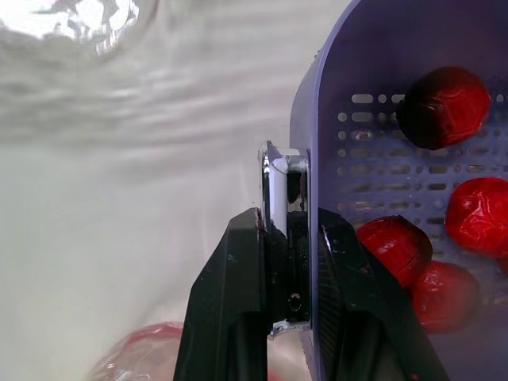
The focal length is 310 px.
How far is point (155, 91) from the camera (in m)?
0.135
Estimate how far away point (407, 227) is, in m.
0.125
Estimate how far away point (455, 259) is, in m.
0.137
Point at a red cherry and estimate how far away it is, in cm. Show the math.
Position in the image: (401, 246)
Edge pixels: (376, 219), (423, 270)
Size in the image = sqrt((423 - 376)^2 + (270 - 219)^2) = 69 px
Real size: about 2.7 cm
Distance = focal length * real size / size in the image = 310 * 2.7 / 69 = 12.1 cm
